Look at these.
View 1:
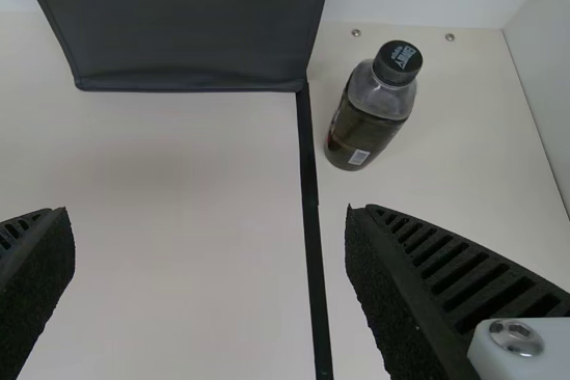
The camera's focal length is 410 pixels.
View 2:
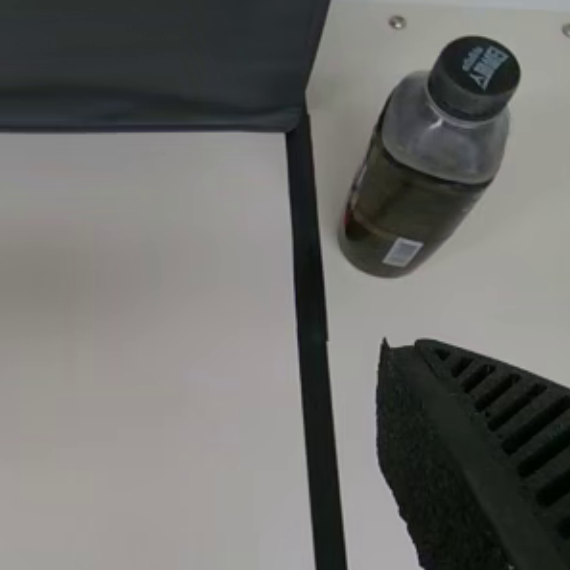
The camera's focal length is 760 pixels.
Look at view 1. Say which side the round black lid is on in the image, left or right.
Right
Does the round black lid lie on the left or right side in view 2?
Right
